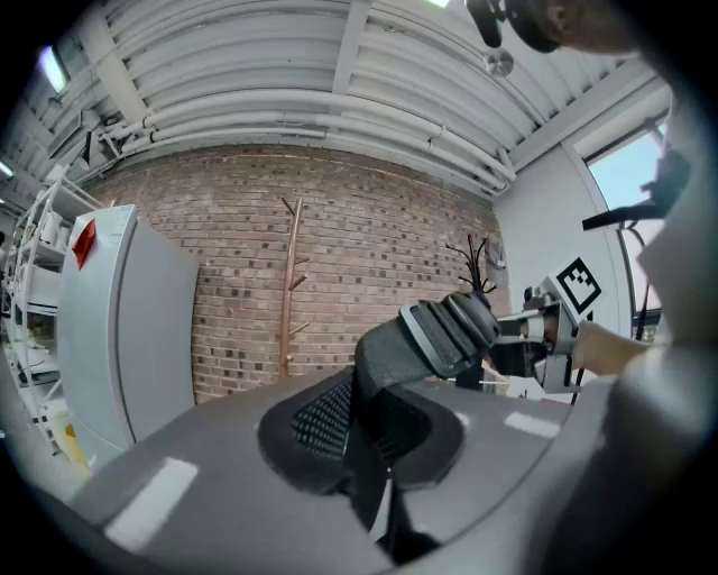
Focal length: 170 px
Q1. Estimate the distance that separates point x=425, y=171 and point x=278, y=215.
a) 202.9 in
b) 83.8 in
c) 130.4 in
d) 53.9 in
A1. d)

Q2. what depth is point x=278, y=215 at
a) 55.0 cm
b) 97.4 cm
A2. b)

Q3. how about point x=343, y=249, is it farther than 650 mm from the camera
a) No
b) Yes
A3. b)

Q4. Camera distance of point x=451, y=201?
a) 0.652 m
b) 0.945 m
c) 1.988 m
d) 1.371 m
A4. d)

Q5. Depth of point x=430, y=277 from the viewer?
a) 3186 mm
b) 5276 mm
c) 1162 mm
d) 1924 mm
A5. c)

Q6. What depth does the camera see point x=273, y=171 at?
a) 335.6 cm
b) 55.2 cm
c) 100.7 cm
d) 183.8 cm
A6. c)

